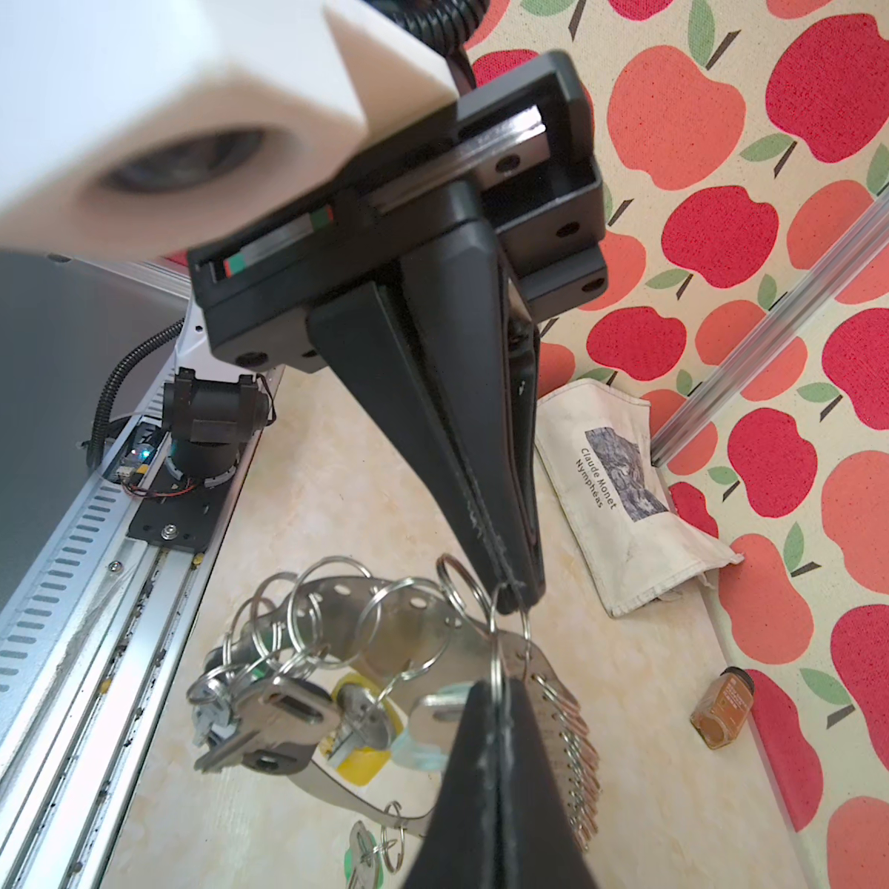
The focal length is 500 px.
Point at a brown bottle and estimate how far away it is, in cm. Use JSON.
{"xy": [721, 711], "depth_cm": 62.7}
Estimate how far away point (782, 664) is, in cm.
71.3
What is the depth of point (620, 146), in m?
0.666
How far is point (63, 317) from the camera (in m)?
0.594
